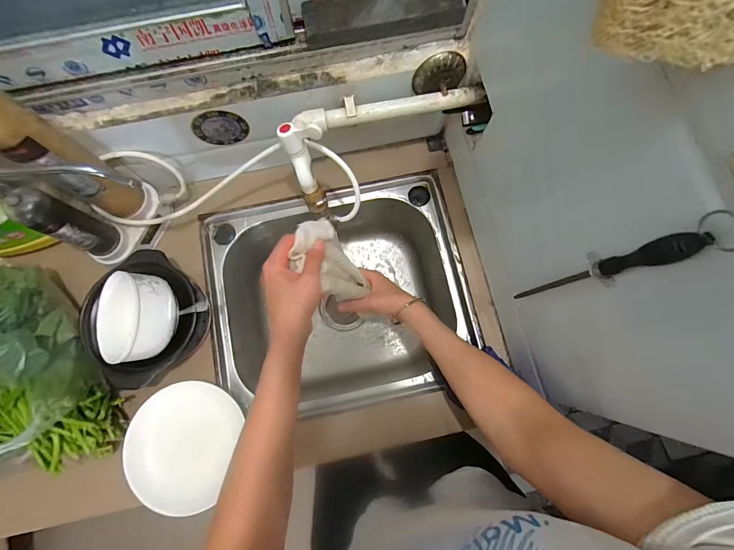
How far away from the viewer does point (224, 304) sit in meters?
0.603

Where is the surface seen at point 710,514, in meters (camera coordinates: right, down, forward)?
(0.193, 0.135, 0.193)

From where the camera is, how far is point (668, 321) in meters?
0.269

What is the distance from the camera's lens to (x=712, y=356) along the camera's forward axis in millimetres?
237

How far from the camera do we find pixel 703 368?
24.6cm

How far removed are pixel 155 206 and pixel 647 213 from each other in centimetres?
63.5

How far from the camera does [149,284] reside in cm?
46.6

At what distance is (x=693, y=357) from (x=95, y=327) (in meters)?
0.680

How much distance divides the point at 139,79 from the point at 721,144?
57.1 centimetres

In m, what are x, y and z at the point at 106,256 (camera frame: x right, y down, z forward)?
(-0.401, -0.028, 0.529)

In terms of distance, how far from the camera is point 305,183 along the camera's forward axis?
1.475 feet

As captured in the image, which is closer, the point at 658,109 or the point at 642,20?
the point at 642,20

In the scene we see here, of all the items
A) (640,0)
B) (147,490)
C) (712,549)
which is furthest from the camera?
(147,490)

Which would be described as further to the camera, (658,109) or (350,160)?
(350,160)

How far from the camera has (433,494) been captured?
435mm

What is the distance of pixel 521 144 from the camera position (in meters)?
0.403

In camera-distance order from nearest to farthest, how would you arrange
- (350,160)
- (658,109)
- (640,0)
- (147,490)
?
(640,0) → (658,109) → (147,490) → (350,160)

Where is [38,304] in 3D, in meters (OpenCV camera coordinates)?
(-0.458, 0.041, 0.480)

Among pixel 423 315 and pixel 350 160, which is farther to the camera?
pixel 350 160

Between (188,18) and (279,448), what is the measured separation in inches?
19.21

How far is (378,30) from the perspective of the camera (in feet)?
1.385

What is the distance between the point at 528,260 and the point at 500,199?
0.096 metres

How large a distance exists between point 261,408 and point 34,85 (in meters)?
0.485
